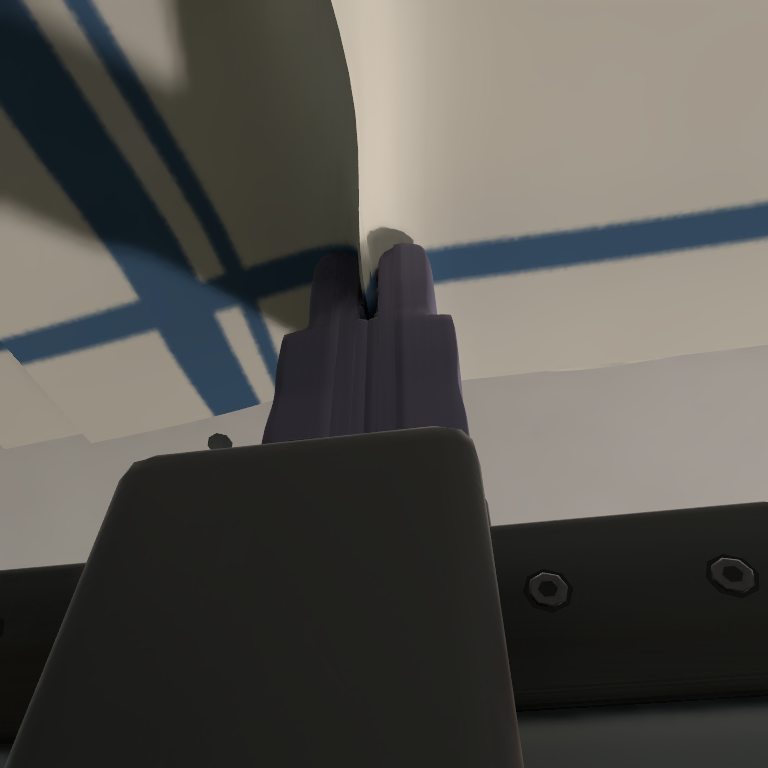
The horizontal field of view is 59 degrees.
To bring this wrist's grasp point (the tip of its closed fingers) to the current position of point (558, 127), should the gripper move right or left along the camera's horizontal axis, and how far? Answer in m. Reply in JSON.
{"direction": "right", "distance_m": 0.036}

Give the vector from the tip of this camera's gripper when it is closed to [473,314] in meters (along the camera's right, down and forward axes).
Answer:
(0.022, 0.003, 0.004)

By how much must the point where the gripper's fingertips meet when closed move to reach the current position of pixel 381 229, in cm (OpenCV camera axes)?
(0.1, -1.3, -1.5)

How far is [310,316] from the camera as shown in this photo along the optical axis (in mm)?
132

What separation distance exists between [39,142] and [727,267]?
0.496 feet

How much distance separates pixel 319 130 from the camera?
0.420 feet

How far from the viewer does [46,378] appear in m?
0.175

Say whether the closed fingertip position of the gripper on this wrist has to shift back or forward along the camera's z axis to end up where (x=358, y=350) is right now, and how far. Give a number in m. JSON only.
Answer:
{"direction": "back", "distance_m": 0.037}

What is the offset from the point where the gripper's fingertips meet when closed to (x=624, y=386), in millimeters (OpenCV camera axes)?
(66, 20, 25)

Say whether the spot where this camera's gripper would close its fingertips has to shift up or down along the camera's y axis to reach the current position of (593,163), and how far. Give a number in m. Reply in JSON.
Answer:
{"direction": "up", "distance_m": 0.026}

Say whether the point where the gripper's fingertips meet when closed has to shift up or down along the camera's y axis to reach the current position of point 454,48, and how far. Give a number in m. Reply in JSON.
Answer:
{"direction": "up", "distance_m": 0.042}

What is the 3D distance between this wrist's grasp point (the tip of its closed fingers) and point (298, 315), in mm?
20

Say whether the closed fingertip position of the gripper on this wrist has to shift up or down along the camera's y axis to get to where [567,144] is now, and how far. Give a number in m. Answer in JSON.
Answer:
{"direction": "up", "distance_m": 0.029}

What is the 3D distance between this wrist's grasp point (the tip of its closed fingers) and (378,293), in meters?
0.024

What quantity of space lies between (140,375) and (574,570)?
0.136 meters

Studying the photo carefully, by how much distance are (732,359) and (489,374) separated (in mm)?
64

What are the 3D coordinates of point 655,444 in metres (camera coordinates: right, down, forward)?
(0.079, 0.018, 0.196)

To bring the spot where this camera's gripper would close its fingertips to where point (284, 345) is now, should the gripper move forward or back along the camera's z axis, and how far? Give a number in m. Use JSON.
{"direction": "back", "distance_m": 0.033}

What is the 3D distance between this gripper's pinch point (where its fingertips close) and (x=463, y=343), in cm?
2.5

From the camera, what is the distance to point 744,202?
0.474 ft
